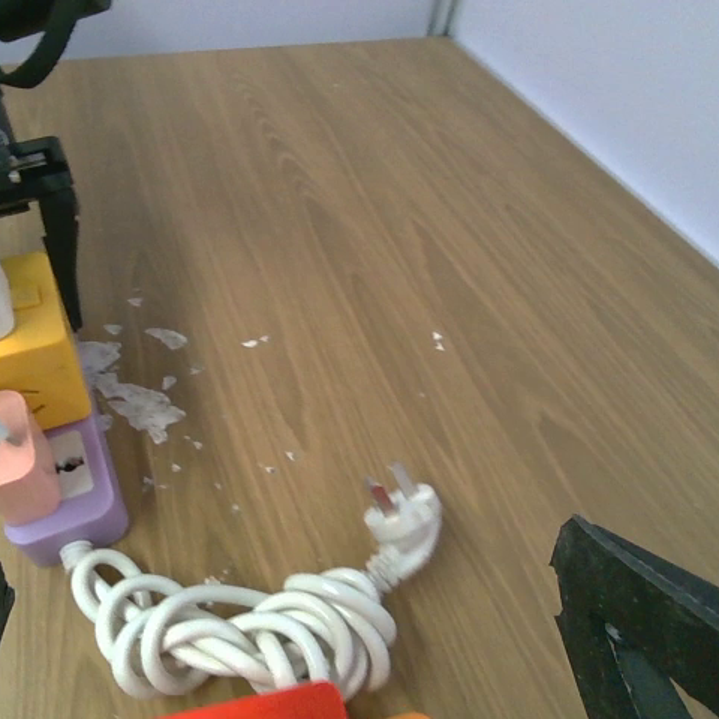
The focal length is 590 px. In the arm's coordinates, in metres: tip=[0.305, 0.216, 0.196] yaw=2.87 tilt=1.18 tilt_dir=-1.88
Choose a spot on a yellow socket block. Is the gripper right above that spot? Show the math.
Yellow socket block: pixel (32, 363)
Where the gripper would land: (249, 692)
Gap right in the image ≈ -0.095 m
Gap up in the image ≈ 0.123 m
Image right, in the arm's axes = (cos(yaw), sin(yaw)) = (cos(2.87), sin(2.87)) = (-0.963, 0.268)
Image up, in the arm's axes = (-sin(yaw), cos(yaw)) = (-0.268, -0.963)
Move = gap right × image right + gap up × image up = -0.095 × (-0.963, 0.268) + 0.123 × (-0.268, -0.963) = (0.059, -0.144) m
New position = tip + move = (0.305, 0.216) + (0.059, -0.144) = (0.364, 0.072) m
Length of the move = √(0.059² + (-0.144)²) = 0.156 m
Lined up (within 0.02 m)? 0.156 ≥ 0.02, so no
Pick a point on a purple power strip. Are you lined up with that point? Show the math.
Purple power strip: pixel (92, 513)
Where the gripper would land: (249, 692)
Gap right in the image ≈ -0.070 m
Gap up in the image ≈ 0.082 m
Image right, in the arm's axes = (cos(yaw), sin(yaw)) = (cos(2.87), sin(2.87)) = (-0.963, 0.268)
Image up, in the arm's axes = (-sin(yaw), cos(yaw)) = (-0.268, -0.963)
Move = gap right × image right + gap up × image up = -0.070 × (-0.963, 0.268) + 0.082 × (-0.268, -0.963) = (0.045, -0.098) m
New position = tip + move = (0.305, 0.216) + (0.045, -0.098) = (0.350, 0.118) m
Length of the move = √(0.045² + (-0.098)²) = 0.108 m
Lined up (within 0.02 m)? 0.108 ≥ 0.02, so no
